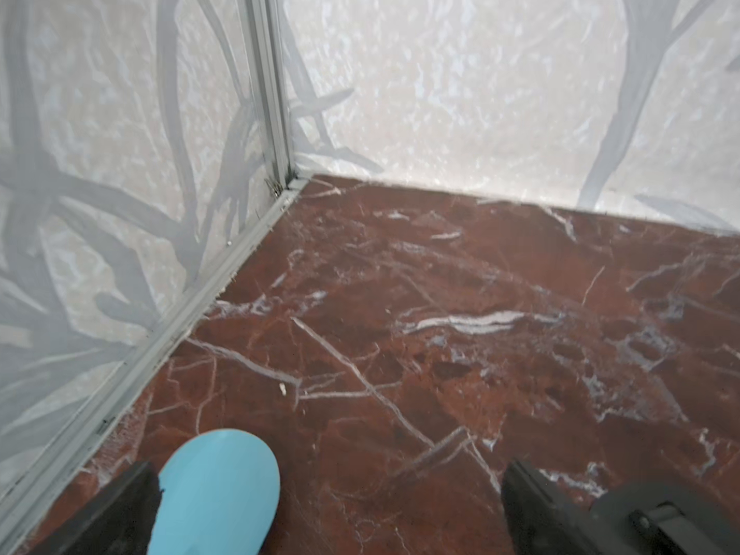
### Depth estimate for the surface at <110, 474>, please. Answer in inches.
~7.8 inches

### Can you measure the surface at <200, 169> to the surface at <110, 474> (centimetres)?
~28.6 centimetres

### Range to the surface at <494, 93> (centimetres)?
~40.0 centimetres

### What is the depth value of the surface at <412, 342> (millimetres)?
~277 millimetres

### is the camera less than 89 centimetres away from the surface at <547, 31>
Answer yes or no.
yes

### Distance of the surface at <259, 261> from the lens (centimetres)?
~34.0 centimetres

